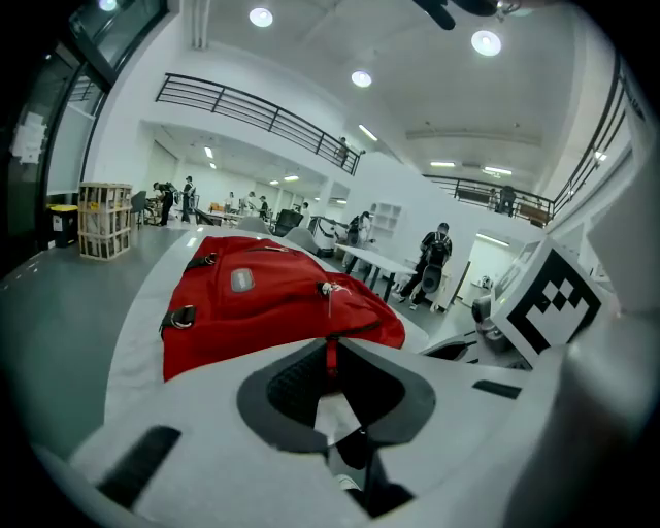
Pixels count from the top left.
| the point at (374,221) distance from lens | 4.1 m |
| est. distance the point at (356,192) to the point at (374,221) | 1.4 m |
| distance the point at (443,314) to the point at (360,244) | 2.6 m |
